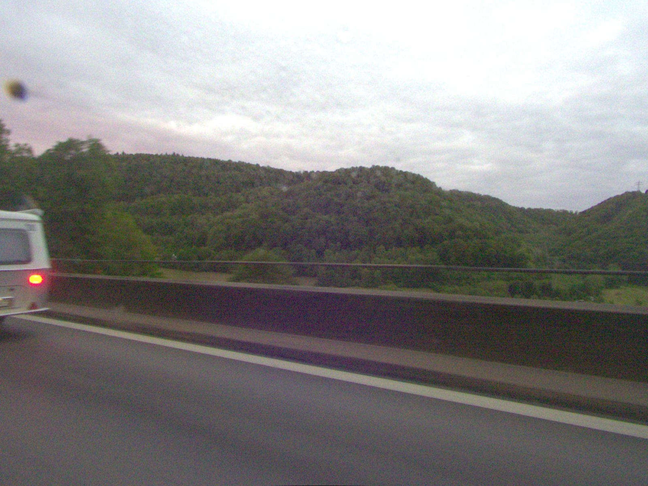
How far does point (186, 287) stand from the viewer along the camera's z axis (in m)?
7.70

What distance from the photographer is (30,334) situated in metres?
7.16

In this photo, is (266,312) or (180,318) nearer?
(266,312)

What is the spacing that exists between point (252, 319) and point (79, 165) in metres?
53.4

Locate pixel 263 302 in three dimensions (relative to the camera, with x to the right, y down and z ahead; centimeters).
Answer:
(-102, 97, 670)

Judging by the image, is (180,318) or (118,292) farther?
(118,292)

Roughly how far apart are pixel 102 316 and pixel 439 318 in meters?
6.76

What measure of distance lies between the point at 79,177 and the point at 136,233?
18.5 m

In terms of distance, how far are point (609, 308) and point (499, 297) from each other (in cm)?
112

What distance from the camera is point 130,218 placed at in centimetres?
6714

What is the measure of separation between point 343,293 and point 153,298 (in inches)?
173

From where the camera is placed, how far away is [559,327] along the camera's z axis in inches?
176

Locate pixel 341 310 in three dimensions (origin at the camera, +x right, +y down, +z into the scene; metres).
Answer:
(0.26, 0.97, 5.93)

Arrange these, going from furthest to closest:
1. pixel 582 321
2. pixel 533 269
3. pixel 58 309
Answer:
pixel 58 309 > pixel 533 269 > pixel 582 321

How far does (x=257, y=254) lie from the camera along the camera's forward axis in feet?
231

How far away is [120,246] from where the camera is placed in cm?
6671

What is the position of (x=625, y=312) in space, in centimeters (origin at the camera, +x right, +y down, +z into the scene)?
(322, 72, 429)

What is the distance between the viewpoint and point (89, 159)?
47623 mm

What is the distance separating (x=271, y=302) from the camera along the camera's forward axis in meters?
6.61

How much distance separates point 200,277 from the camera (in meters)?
7.76

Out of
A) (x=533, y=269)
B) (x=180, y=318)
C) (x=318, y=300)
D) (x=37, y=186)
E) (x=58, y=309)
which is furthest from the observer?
(x=37, y=186)

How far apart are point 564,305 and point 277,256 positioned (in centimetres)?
6715
